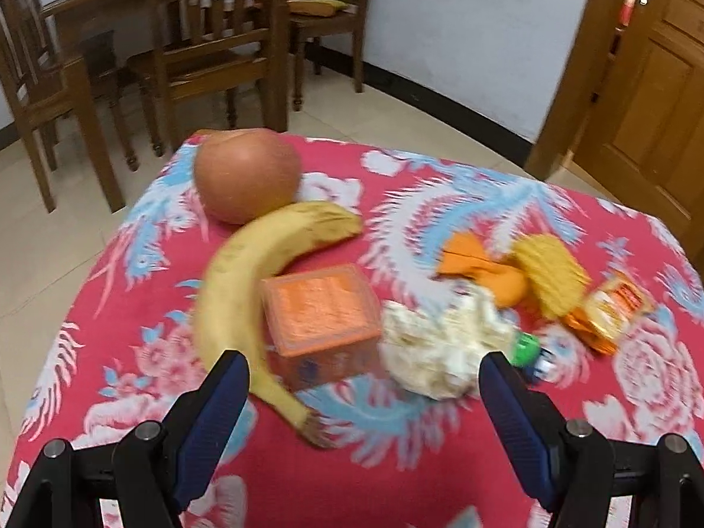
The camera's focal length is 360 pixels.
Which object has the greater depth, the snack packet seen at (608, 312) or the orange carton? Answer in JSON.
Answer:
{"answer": "snack packet"}
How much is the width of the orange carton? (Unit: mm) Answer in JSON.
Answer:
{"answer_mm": 50}
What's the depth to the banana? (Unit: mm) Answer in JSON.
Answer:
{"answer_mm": 173}
